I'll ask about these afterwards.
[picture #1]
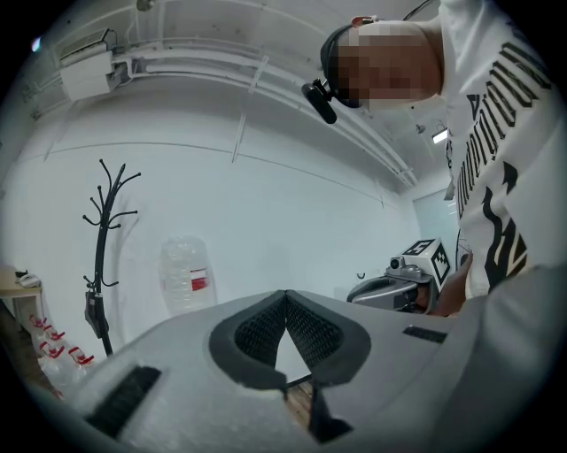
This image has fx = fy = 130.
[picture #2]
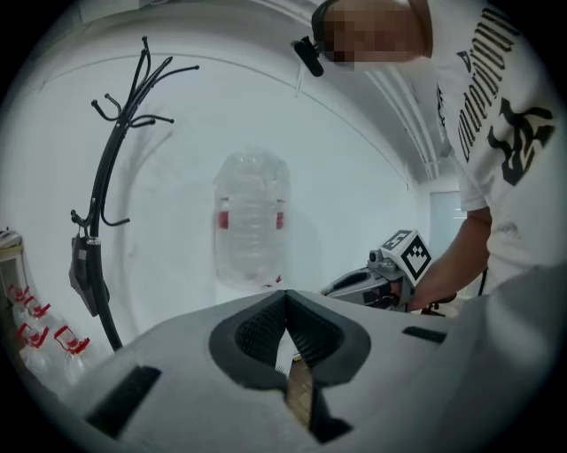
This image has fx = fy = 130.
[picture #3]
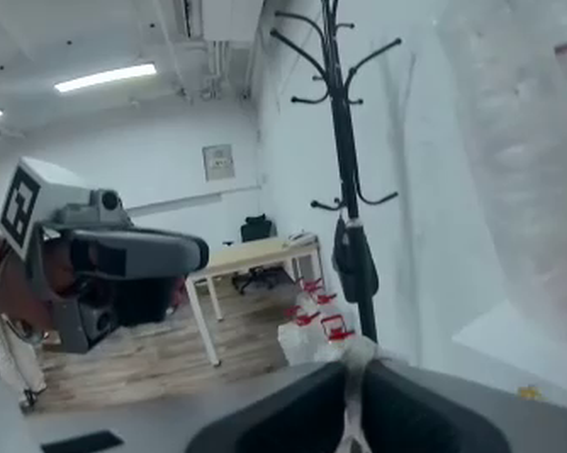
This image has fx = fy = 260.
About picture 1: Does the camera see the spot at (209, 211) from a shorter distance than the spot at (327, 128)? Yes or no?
yes
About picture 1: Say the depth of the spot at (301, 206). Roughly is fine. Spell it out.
four feet
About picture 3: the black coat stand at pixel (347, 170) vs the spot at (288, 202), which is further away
the spot at (288, 202)
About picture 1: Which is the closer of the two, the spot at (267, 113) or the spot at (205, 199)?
the spot at (205, 199)
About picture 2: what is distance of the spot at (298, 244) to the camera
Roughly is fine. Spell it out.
three feet
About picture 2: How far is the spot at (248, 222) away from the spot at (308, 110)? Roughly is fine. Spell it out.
three feet
